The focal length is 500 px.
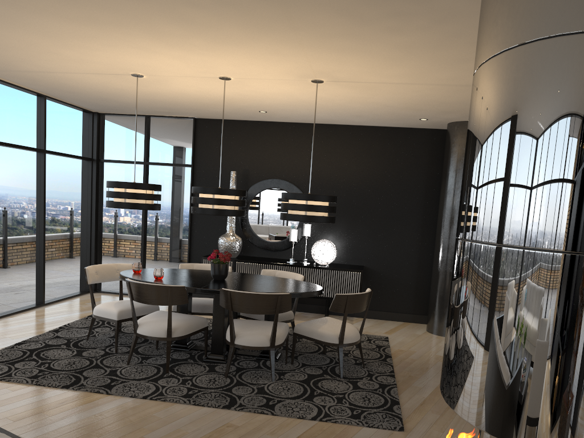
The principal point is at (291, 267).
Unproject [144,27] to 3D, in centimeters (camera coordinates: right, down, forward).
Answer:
(-104, -169, 356)

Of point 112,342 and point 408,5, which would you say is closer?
point 408,5

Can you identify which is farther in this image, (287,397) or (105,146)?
(105,146)

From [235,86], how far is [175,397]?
10.4 feet

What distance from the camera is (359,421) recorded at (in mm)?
3706

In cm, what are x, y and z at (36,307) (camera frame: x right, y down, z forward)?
(-334, 52, 659)

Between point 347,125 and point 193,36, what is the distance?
3721 millimetres

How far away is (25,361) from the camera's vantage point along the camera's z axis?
452cm

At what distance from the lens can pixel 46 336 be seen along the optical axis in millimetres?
5303

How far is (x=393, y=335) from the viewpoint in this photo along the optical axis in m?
6.45

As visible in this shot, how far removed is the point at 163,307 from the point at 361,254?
9.61 feet

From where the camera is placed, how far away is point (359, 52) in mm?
3799

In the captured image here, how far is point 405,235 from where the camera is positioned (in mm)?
7131

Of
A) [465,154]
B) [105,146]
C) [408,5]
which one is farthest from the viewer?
[105,146]

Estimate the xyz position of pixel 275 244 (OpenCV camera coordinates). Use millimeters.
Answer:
(-247, -328, 7399)

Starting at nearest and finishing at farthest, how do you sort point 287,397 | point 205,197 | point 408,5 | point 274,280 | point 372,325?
point 408,5 → point 287,397 → point 205,197 → point 274,280 → point 372,325

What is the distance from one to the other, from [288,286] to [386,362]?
1315mm

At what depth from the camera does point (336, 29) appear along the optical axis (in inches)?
132

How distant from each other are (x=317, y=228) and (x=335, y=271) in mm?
861

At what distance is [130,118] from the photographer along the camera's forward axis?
753 cm

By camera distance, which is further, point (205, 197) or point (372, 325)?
point (372, 325)

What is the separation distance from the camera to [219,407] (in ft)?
12.5

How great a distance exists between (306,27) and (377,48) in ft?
2.07
